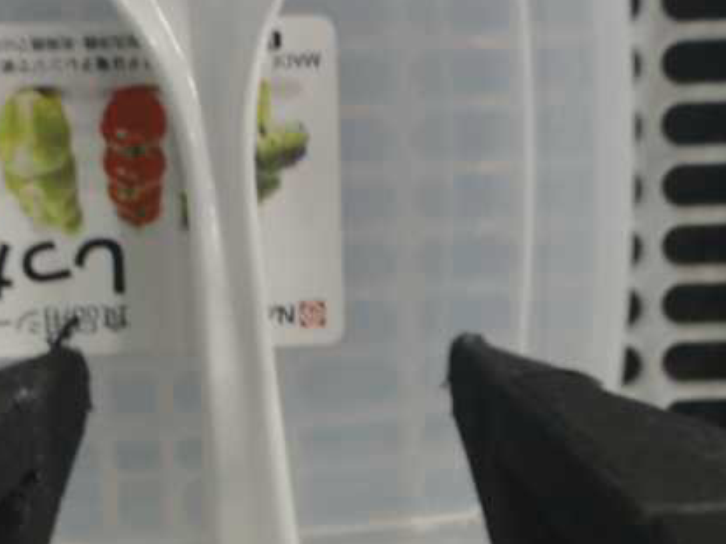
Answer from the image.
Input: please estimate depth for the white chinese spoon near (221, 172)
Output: 0.176 m
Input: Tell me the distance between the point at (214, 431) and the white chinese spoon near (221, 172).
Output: 0.041 m
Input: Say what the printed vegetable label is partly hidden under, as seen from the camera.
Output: The label is partly hidden under the long white utensil.
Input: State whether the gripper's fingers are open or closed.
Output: Open
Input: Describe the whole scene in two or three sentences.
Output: A glossy white utensil with a long handle lies between two dark gripper fingers. Behind it is a translucent plastic container with a label showing vegetables and Japanese text. A white surface with rows of dark oblong holes is visible along the right side.
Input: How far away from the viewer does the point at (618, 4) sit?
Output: 0.184 m
